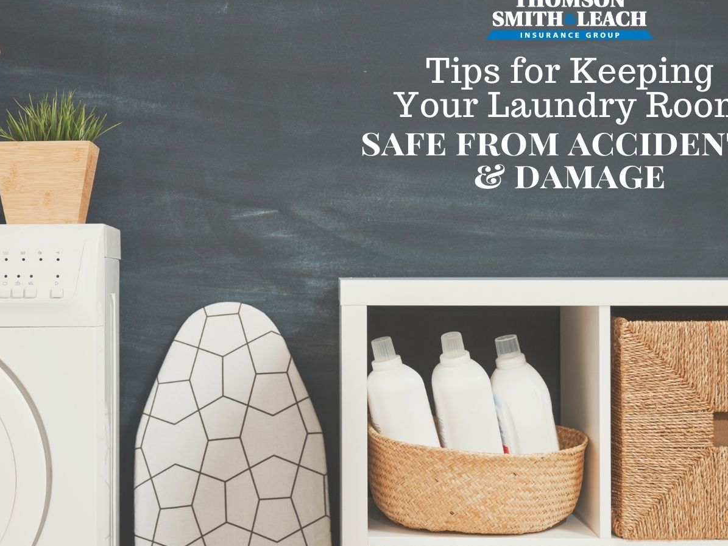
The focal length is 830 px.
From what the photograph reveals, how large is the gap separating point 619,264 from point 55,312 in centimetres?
118

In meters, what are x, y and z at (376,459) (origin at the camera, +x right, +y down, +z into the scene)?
(0.02, 0.33, 1.49)

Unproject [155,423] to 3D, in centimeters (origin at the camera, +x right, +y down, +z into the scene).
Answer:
(-45, 32, 174)

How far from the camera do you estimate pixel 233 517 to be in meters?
1.75

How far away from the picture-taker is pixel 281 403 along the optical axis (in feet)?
5.79

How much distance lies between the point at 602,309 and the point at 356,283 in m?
0.43

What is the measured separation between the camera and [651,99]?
1.87 metres

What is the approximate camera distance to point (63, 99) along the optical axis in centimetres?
177

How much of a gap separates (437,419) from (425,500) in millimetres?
178

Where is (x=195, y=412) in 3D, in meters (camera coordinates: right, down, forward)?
(-0.36, 0.30, 1.75)

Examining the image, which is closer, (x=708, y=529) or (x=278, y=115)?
(x=708, y=529)

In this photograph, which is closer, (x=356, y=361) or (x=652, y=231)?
(x=356, y=361)

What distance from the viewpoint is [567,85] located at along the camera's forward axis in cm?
186

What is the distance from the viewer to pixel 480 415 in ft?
4.82

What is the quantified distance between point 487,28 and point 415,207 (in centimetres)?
42

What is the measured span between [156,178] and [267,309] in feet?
1.24

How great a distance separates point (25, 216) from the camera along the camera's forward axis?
149 centimetres

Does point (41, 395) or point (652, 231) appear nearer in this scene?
point (41, 395)

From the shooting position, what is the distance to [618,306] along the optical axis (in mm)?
1582

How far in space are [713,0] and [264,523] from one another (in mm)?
1479

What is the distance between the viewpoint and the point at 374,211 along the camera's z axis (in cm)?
183
